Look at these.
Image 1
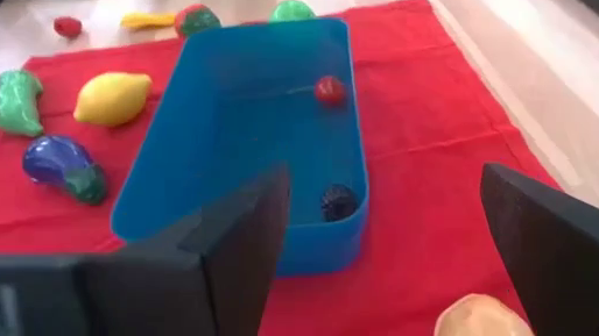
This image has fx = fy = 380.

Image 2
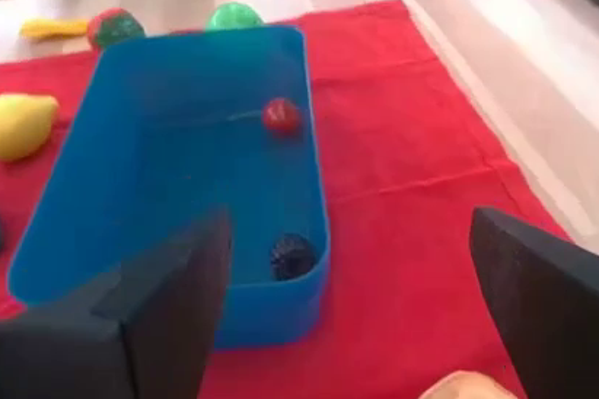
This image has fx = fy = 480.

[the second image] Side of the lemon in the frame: left.
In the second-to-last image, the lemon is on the left.
